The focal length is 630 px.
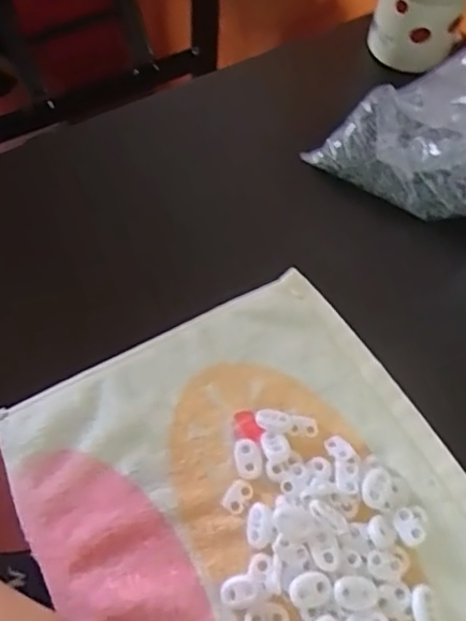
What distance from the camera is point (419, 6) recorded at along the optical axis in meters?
0.504

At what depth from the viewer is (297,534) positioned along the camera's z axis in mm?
355

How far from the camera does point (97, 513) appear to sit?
366 mm

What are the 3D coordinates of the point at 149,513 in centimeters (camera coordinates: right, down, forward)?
(-4.7, 11.1, 36.6)

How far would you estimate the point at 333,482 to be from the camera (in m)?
0.375

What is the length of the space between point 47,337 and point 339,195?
42.6cm

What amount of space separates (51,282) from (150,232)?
135mm

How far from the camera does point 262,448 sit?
15.14 inches

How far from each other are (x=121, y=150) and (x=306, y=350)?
0.283 metres

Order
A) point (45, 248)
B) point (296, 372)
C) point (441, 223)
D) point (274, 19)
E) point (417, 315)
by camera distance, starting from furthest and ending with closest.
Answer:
point (274, 19), point (45, 248), point (417, 315), point (441, 223), point (296, 372)

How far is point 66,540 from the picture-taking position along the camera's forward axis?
35.9 centimetres

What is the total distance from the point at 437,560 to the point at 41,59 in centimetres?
99.4

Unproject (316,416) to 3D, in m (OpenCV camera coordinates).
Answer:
(0.050, 0.063, 0.399)

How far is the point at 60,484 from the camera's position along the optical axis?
1.222 feet

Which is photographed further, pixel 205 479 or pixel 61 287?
pixel 61 287

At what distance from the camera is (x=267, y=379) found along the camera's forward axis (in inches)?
16.02

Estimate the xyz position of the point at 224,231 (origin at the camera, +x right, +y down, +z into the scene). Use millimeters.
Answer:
(-9, -89, 702)

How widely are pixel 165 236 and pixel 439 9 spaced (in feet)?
1.146

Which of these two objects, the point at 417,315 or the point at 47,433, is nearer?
the point at 47,433

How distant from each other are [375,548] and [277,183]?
0.396 metres

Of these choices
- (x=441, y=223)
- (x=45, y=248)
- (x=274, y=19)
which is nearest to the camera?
(x=441, y=223)

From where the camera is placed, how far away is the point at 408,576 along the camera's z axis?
358 mm
